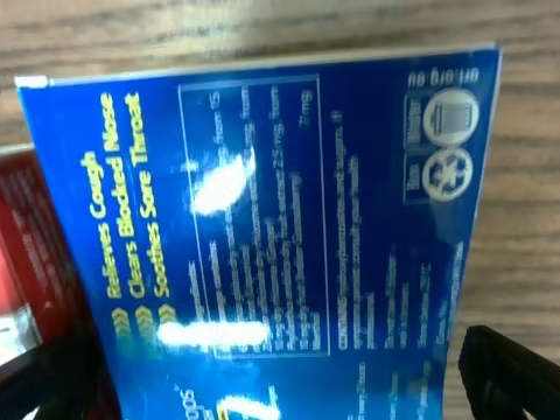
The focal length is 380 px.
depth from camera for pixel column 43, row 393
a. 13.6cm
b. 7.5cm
b
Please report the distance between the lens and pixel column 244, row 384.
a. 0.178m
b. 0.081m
b
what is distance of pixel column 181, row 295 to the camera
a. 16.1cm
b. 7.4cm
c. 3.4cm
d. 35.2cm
b
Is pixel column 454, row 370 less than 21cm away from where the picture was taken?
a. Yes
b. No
a
